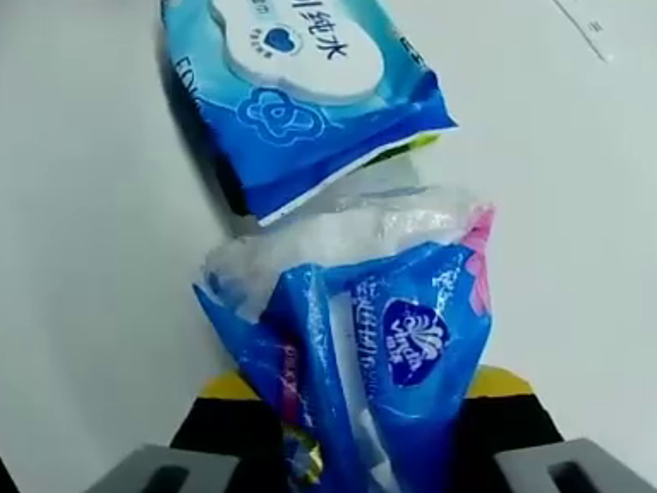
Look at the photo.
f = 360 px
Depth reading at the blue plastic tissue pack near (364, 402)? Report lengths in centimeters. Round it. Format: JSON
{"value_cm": 7}
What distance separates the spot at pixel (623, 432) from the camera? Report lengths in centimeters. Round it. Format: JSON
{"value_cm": 17}
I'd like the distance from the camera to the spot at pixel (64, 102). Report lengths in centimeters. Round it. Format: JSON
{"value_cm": 17}
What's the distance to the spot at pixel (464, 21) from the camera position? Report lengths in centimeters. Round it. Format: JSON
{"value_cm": 21}
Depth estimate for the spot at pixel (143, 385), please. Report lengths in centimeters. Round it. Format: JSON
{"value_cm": 15}
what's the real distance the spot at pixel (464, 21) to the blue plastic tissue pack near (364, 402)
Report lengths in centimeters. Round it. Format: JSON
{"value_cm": 26}
